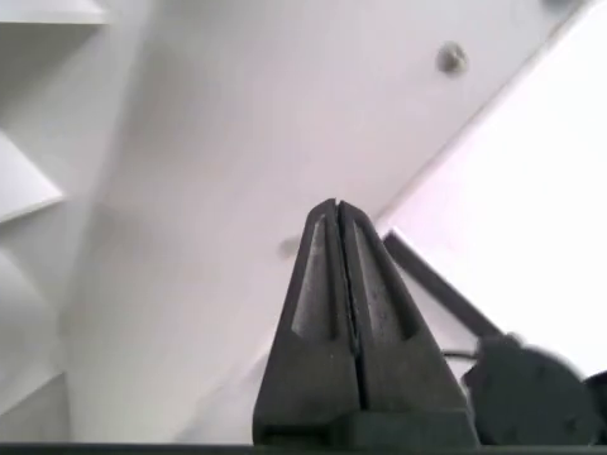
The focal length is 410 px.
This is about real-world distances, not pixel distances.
point-to-point distance pixel (130, 38)–pixel (182, 41): 4.0 cm
distance pixel (138, 44) to pixel (143, 42): 0.5 cm
pixel (138, 44) depth from viewpoint: 33.0 cm
estimated depth of pixel (182, 41): 33.7 cm
camera depth of pixel (114, 94): 34.4 cm
